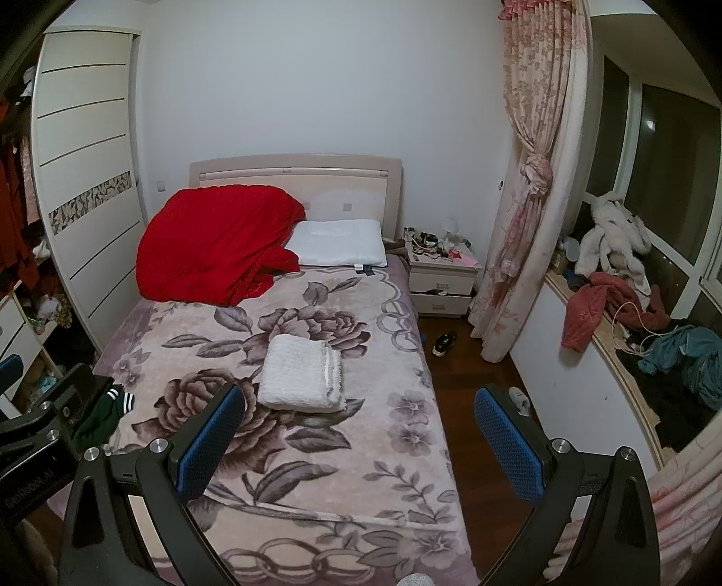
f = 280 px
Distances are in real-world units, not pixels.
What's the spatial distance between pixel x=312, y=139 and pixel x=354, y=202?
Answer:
about 18.8 inches
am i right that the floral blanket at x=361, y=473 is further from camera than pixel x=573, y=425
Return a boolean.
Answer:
false
